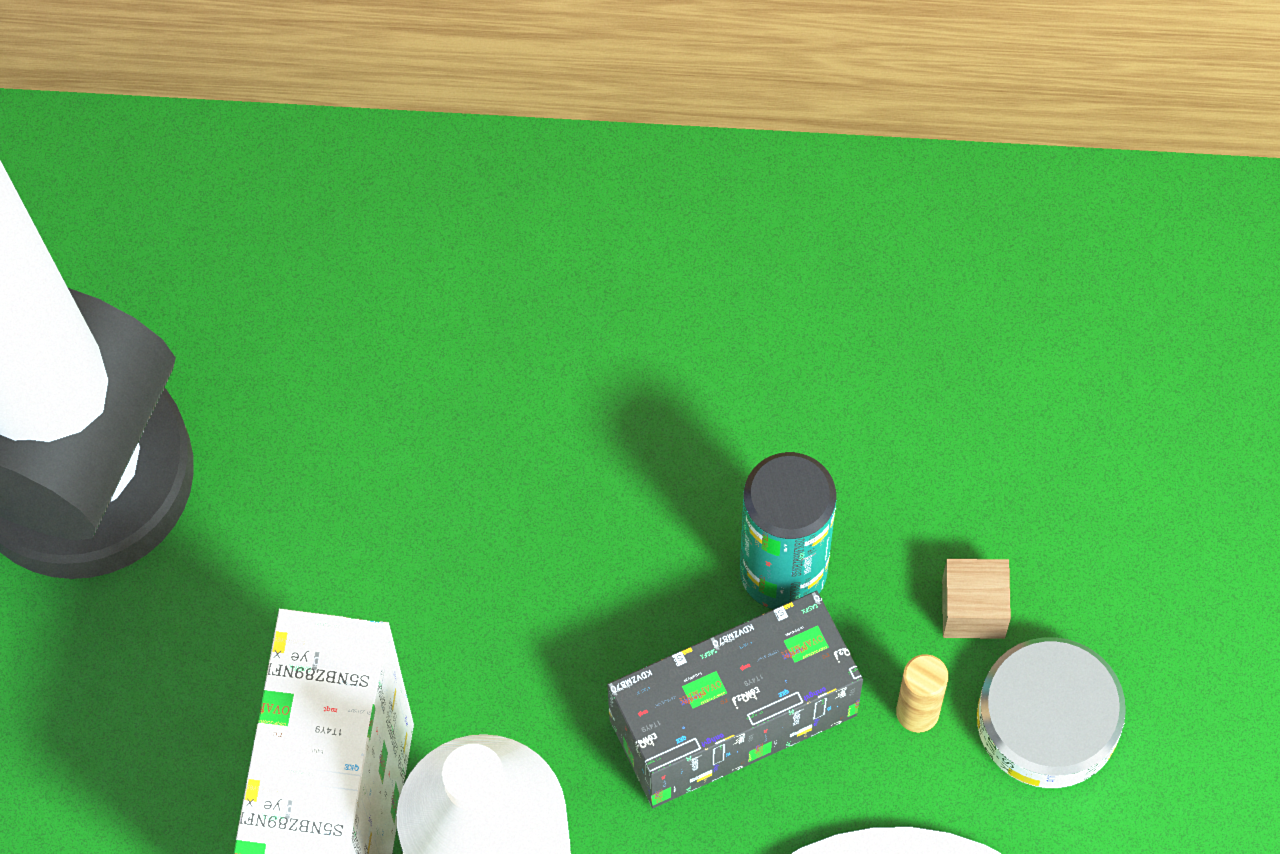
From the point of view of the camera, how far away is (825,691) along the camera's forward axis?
75.64 inches

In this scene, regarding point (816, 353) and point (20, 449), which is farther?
point (816, 353)

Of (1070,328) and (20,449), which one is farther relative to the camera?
(1070,328)

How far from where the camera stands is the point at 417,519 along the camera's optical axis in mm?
2042

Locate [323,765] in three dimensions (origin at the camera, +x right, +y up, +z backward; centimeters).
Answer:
(-17.0, -18.1, -178.5)

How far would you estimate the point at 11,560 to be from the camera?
202.9 cm

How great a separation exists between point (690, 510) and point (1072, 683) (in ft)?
0.85

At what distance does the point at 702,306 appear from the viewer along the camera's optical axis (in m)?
2.09

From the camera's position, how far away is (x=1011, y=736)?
1949mm

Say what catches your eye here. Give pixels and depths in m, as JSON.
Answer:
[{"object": "can", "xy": [786, 528], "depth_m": 1.894}, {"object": "cube", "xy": [976, 598], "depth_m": 1.979}]

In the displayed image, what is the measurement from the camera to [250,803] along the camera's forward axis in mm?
1778

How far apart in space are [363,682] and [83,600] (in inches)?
11.51

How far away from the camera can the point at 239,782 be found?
1.98m

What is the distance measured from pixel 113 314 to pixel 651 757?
0.40 meters

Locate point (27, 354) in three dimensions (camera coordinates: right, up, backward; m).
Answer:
(-0.333, 0.039, -1.810)

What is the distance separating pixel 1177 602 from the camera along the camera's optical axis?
2.02 m

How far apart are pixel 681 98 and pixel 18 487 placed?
492 millimetres
